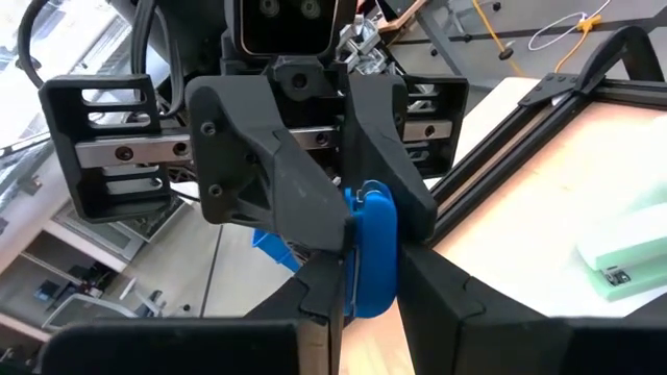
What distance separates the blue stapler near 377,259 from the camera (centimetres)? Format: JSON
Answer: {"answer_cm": 9.1}
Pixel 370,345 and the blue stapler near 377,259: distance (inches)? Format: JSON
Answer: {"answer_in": 13.6}
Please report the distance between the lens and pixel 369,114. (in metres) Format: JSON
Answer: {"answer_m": 0.139}
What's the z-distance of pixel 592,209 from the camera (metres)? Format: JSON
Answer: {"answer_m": 0.303}
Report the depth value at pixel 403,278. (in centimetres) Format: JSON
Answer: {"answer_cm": 8.9}
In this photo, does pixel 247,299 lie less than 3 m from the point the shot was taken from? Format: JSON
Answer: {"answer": true}
